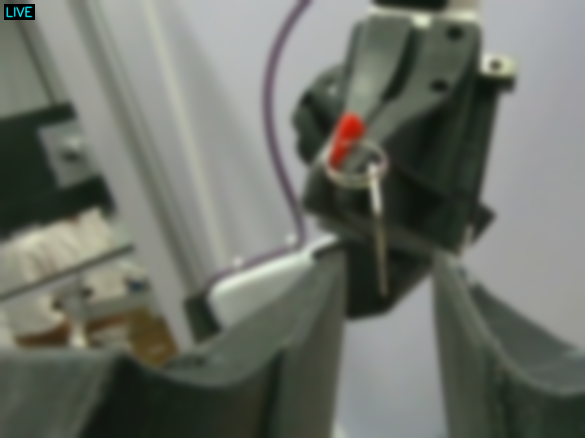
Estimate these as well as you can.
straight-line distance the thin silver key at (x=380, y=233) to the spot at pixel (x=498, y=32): 23 inches
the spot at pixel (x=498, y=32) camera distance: 26 inches
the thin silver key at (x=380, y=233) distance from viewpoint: 7 inches
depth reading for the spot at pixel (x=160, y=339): 51 inches
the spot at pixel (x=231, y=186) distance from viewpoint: 35 inches
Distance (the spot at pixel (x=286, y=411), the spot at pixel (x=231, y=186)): 32 inches
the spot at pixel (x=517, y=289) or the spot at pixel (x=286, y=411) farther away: The spot at pixel (x=517, y=289)
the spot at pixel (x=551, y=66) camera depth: 25 inches
